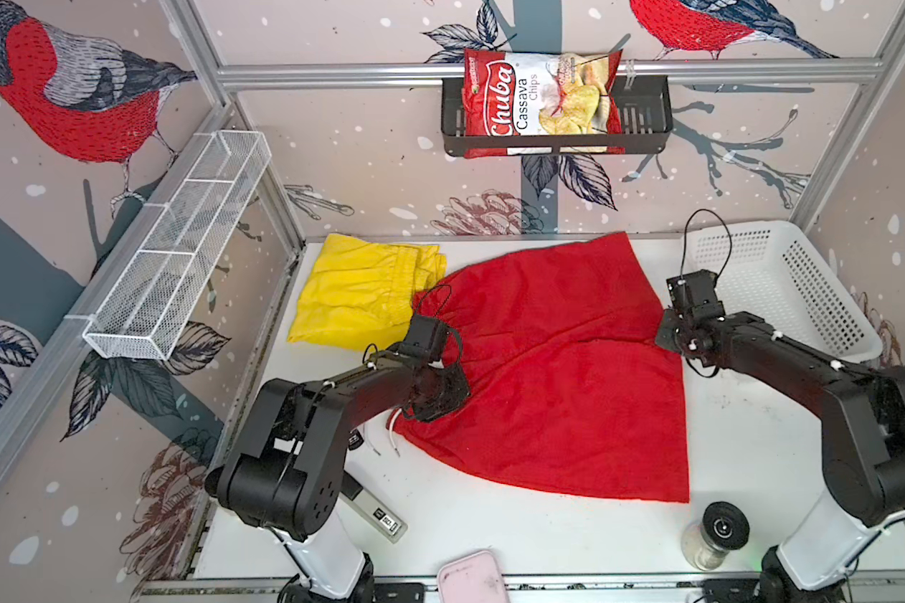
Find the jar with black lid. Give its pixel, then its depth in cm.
(721, 528), 71.3 cm
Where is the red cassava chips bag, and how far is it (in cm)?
(519, 102), 91.4 cm
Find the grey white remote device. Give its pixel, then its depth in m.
(368, 507), 0.805 m
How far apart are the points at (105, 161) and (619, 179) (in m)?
0.938
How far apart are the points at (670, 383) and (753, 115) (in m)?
0.574
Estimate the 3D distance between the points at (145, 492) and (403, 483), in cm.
38.0
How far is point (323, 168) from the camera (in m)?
1.140
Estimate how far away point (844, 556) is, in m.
0.572
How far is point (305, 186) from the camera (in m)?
1.190
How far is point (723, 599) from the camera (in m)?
0.746
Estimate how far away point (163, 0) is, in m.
0.843
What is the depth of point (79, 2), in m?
0.687
